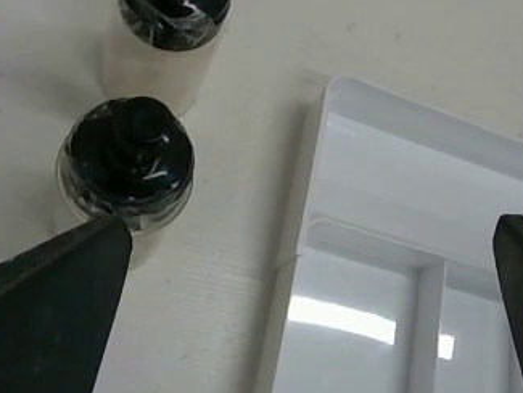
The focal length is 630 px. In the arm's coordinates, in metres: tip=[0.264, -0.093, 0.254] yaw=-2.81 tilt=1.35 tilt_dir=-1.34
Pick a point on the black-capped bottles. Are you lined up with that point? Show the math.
Black-capped bottles: at (166, 8)
Where the gripper would land if it went straight down: (148, 362)
Gap right in the image ≈ -0.027 m (measured parallel to the ground, though from here the point appears right of the landing spot)
Gap up in the image ≈ 0.154 m
Image right, in the arm's axes = (cos(yaw), sin(yaw)) = (cos(-2.81), sin(-2.81)) = (-0.946, -0.326)
Image up, in the arm's axes = (-sin(yaw), cos(yaw)) = (0.326, -0.946)
Move = gap right × image right + gap up × image up = -0.027 × (-0.946, -0.326) + 0.154 × (0.326, -0.946) = (0.076, -0.137) m
New position = tip + move = (0.264, -0.093) + (0.076, -0.137) = (0.340, -0.230) m
Distance to move = √(0.076² + (-0.137)²) = 0.157 m
Lined up (within 0.02 m)? 0.157 ≥ 0.02, so no
